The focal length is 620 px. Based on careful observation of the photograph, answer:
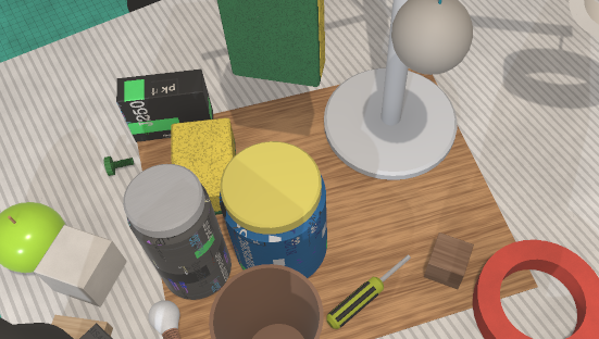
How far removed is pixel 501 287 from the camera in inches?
22.14

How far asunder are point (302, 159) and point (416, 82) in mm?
232

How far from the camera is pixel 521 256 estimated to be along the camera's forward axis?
1.810 feet

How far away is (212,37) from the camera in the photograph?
0.744 metres

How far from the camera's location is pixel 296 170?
0.499 m

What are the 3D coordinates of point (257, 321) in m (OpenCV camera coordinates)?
(-0.036, 0.130, 0.537)

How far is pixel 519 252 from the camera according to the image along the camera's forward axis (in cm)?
55.4

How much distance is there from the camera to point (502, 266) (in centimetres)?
54.8

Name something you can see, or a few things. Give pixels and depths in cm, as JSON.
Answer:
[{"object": "jar", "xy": [178, 229], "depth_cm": 46.1}, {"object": "block", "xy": [448, 261], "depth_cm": 54.4}, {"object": "bulb", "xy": [166, 323], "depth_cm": 54.1}]

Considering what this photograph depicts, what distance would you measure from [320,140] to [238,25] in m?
0.225

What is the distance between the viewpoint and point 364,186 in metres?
0.627

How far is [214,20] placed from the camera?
759 millimetres

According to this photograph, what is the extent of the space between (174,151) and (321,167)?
145 millimetres

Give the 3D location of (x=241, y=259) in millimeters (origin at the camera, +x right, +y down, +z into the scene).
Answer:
(-50, 78, 549)
